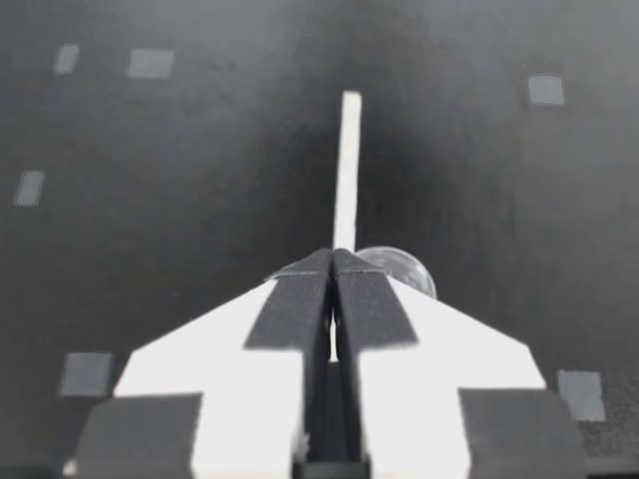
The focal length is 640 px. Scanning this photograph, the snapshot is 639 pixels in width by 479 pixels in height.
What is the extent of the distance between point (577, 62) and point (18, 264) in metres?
0.309

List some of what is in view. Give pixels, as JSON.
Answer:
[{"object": "clear cup", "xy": [404, 270]}]

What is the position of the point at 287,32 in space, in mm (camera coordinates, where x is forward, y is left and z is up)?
(358, 29, 115)

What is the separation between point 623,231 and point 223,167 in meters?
0.201

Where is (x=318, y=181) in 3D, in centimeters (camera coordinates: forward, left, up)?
(31.9, 1.1, 2.8)

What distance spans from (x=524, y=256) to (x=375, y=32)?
0.153 metres

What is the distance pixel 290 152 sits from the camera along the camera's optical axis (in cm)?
32.5

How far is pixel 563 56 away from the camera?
357 mm

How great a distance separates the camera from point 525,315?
29.3 cm

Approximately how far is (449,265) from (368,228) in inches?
1.68

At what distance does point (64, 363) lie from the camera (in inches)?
10.90

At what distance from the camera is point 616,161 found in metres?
0.330

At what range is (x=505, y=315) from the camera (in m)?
0.292

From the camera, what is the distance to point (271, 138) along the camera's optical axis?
328 mm

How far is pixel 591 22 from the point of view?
36.8cm
